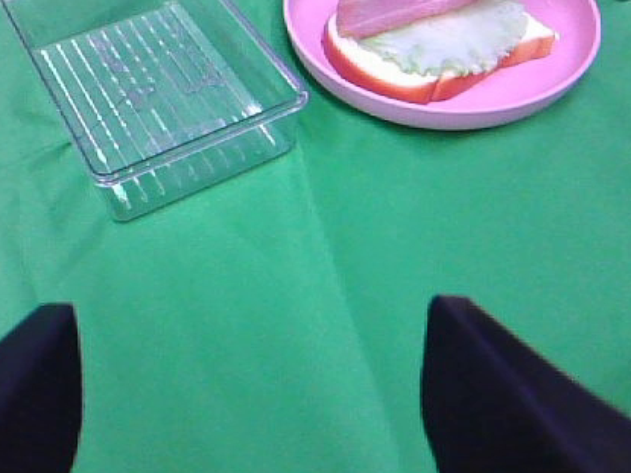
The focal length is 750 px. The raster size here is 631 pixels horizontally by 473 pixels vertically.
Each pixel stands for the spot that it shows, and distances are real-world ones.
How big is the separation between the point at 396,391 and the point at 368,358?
0.068 ft

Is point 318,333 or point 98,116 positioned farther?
point 98,116

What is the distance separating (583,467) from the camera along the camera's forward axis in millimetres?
77

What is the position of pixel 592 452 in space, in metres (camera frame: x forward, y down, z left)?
(0.080, 0.021, -0.027)

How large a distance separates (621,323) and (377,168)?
15.4 cm

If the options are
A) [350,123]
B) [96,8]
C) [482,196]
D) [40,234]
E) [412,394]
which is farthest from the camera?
[96,8]

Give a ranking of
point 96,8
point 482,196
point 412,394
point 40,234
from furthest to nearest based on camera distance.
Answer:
point 96,8
point 482,196
point 40,234
point 412,394

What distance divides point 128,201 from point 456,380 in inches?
13.41

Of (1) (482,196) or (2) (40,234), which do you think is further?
(1) (482,196)

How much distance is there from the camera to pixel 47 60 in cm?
50.7

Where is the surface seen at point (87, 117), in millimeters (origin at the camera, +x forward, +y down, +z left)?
(476, -77, 149)

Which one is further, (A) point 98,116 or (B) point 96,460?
(A) point 98,116

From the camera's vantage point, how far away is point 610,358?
0.401 m

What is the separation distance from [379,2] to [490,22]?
0.076 m

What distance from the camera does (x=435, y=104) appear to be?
49.0cm

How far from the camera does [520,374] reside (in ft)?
0.316

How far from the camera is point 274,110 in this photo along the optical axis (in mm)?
424

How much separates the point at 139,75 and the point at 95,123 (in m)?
0.052

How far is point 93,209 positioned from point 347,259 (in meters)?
0.151

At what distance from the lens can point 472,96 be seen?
49.4 cm

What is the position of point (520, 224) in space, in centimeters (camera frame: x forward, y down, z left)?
(44.5, -0.8, -11.7)

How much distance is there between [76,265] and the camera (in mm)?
413

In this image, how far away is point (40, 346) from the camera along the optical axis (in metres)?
0.099
